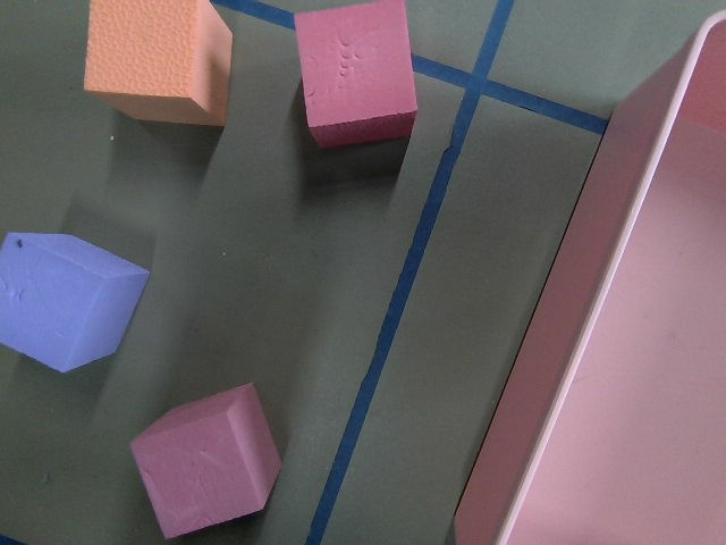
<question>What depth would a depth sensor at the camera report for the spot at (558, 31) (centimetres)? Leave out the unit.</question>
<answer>33.3</answer>
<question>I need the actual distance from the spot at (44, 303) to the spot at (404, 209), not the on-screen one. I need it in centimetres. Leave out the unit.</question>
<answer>21.7</answer>
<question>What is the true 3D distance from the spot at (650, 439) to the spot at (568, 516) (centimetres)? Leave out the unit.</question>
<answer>7.3</answer>
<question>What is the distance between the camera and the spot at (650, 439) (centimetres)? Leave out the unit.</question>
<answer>34.0</answer>
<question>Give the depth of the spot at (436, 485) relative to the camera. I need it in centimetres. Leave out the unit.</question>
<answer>34.7</answer>
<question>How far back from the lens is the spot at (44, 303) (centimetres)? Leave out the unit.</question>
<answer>29.1</answer>
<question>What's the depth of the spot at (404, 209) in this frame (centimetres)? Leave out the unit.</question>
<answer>34.1</answer>
